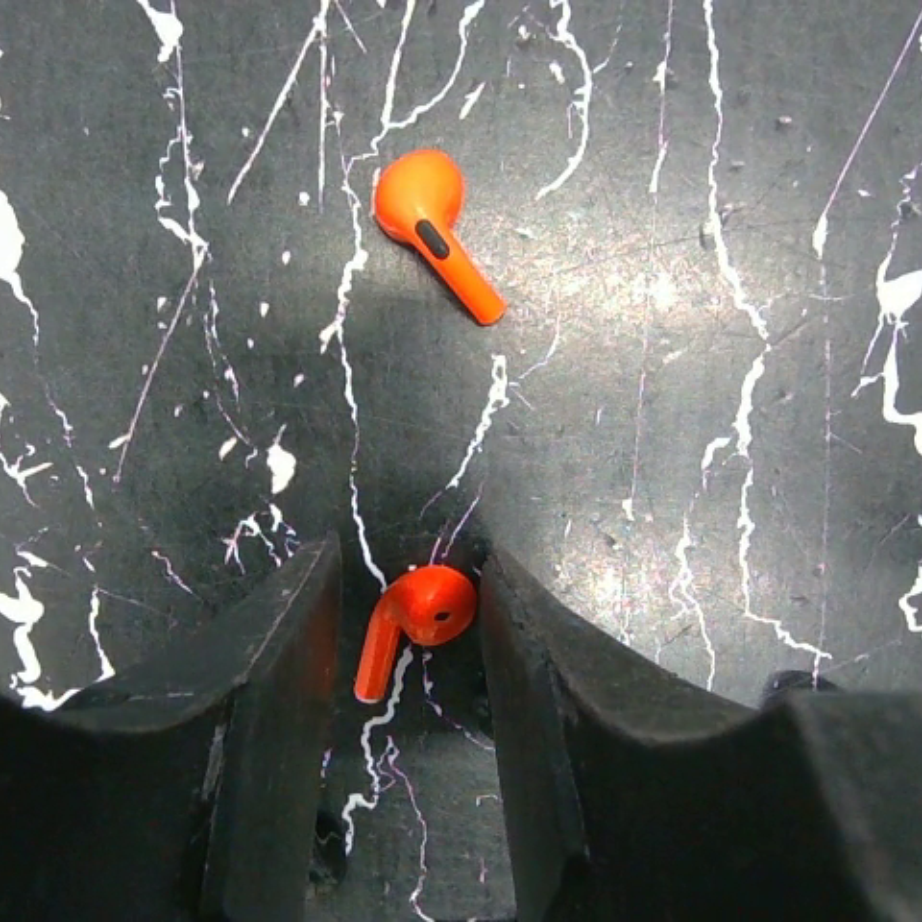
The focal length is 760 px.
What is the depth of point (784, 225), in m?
0.14
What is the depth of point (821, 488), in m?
0.15
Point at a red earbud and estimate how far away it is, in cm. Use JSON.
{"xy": [427, 606], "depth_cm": 14.3}
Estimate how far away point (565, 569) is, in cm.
15.2
